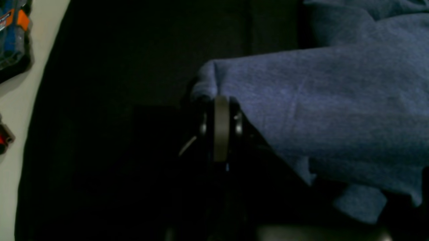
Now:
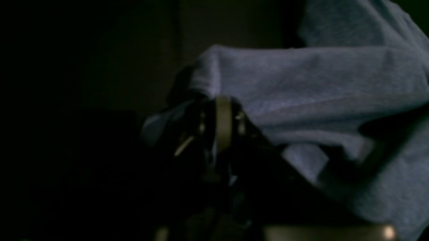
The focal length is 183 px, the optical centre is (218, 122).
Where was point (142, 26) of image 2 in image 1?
[216, 42]
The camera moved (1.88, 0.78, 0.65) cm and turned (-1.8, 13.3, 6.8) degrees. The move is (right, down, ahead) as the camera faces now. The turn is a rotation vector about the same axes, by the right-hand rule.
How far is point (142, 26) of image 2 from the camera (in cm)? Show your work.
Match in image 1: (216, 42)
Lens distortion: small
Without the rotation = (216, 42) rotated by (1.8, -13.3, -6.8) degrees = (162, 35)
Disparity in x = 162 - 142 = 20 px
Pixels from centre = 162 - 218 = -56 px
Depth = (focal length * move right - pixels from centre * move ahead) / disparity = (183 * 1.88 - (-56) * 0.65) / 20 = (344.04 - (-36.4)) / 20 = 380.44 / 20 = 19.0 cm
